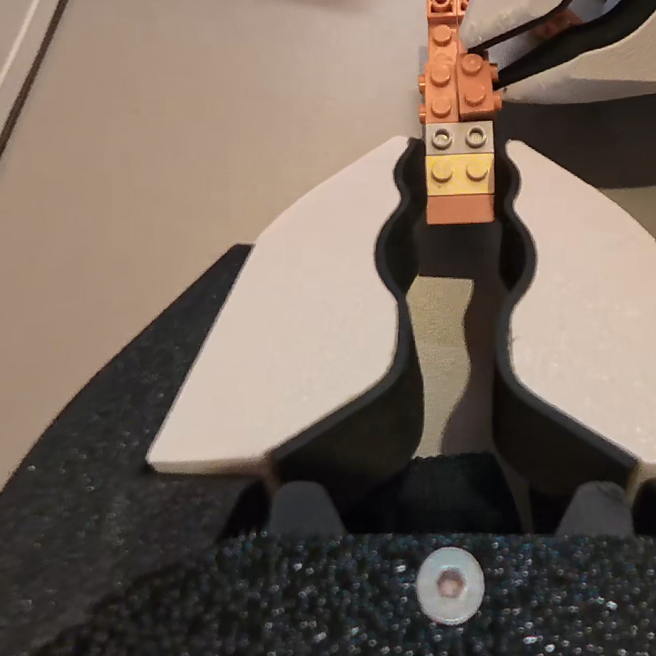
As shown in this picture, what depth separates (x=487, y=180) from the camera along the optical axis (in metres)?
0.12

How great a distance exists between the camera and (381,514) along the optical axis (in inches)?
5.85

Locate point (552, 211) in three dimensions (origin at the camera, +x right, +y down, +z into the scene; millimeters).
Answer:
(40, -21, 93)

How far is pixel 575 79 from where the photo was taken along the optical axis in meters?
0.11

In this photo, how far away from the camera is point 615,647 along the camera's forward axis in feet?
0.16

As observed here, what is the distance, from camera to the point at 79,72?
168 millimetres

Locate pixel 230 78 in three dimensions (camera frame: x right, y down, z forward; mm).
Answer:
(-27, -74, 165)

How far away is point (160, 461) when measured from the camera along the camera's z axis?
73 mm

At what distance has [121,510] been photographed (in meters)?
0.07

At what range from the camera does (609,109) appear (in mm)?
156

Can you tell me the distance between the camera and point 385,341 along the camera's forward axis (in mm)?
79
